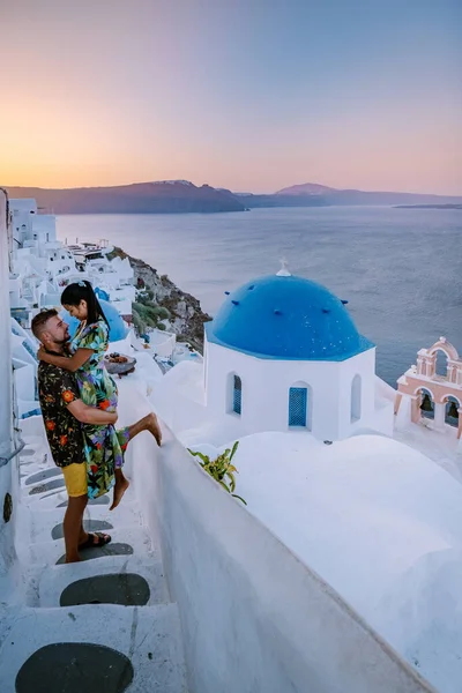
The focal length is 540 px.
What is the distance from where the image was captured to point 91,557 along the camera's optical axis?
2557 millimetres

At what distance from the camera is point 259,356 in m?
7.67

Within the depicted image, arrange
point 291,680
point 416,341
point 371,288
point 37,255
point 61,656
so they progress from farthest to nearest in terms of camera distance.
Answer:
point 371,288
point 416,341
point 37,255
point 61,656
point 291,680

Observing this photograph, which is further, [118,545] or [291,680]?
[118,545]

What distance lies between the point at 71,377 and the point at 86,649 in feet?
3.31

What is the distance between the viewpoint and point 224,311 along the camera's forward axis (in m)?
8.58

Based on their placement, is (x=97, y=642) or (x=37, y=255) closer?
(x=97, y=642)

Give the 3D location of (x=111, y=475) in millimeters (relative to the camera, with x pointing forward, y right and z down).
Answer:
(2482, -545, 587)

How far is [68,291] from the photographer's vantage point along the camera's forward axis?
2264mm

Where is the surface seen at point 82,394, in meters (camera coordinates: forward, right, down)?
(2.29, -0.62, 0.20)

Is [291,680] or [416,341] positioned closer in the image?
[291,680]

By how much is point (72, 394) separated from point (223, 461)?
215 cm

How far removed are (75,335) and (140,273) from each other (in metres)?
48.7

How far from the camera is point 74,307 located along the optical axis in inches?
88.9

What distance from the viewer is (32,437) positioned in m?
5.18

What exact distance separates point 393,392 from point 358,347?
4538mm

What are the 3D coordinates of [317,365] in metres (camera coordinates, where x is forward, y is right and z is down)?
(7.64, 1.21, 0.27)

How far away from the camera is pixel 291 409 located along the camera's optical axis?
7953 millimetres

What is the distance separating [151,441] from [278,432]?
463 centimetres

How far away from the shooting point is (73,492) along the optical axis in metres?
2.39

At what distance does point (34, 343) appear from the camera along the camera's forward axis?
46.2 ft

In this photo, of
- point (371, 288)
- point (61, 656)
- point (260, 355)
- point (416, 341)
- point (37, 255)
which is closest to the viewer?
point (61, 656)

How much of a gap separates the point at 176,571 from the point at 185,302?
47814 millimetres
